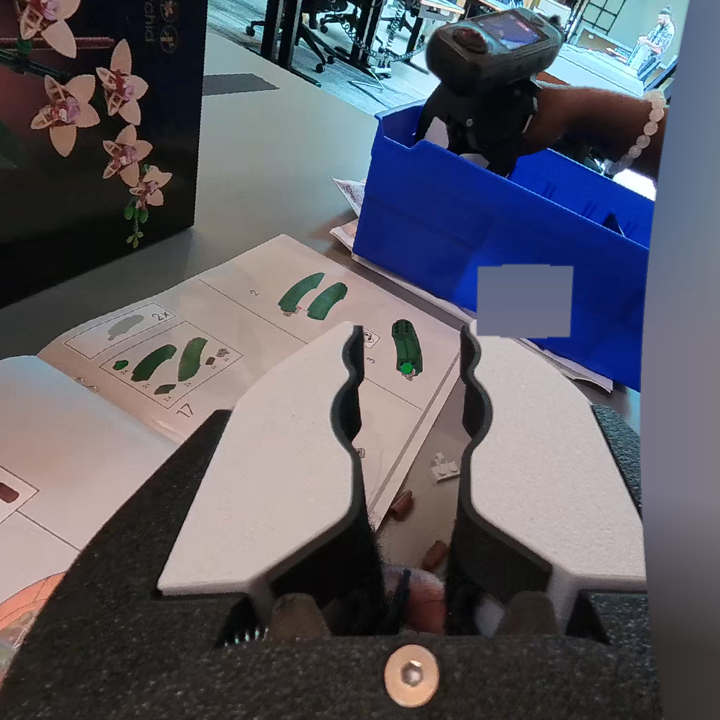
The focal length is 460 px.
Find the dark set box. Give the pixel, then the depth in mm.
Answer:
(32, 49), 194 mm

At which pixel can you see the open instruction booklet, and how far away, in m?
(44,432), 0.201 m

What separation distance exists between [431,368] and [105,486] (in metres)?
0.190

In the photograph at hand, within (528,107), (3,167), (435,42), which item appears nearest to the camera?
(3,167)

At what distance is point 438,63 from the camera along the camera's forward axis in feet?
0.943

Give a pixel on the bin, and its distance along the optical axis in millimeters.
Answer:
(457,226), 317 millimeters

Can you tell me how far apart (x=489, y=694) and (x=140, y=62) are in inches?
11.27

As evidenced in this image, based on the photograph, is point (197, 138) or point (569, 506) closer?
point (569, 506)

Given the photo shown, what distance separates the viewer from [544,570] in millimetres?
62

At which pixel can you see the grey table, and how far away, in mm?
(268, 143), 498 mm

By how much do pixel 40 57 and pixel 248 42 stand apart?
3.855m

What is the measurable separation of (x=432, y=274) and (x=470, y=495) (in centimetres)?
29.3

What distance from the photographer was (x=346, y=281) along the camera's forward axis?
351 millimetres

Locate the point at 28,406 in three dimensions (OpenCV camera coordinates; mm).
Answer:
(-134, 19, 207)

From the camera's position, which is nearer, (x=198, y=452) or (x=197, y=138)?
(x=198, y=452)

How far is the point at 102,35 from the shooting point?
21.3 centimetres

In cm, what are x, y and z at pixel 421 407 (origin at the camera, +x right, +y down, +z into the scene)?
(3.9, 2.8, 27.5)

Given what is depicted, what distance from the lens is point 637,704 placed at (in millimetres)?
44

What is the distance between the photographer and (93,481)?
192 mm

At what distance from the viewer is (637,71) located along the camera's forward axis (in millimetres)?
3309

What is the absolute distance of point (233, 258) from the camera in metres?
0.330
